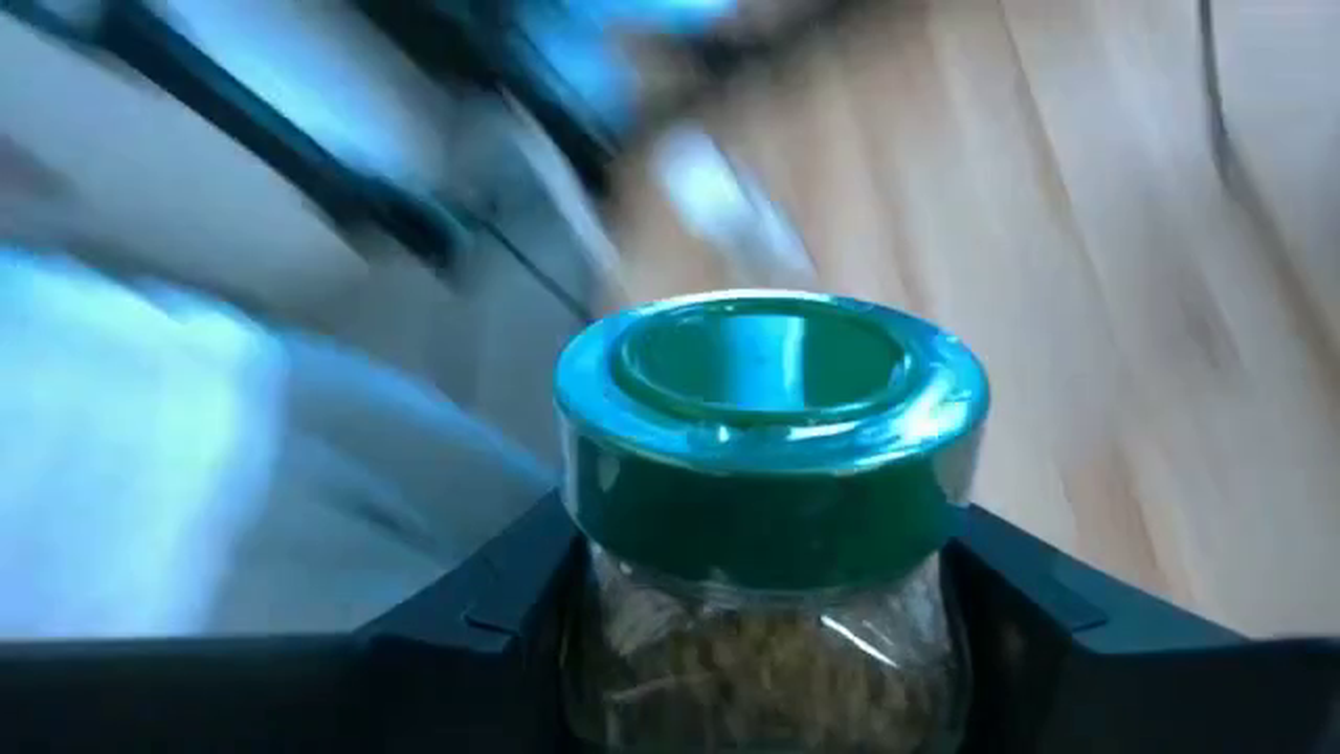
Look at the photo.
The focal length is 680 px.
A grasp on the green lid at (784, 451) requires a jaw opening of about 4 cm.
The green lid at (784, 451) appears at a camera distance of 6 cm.
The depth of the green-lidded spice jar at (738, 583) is 7 cm.
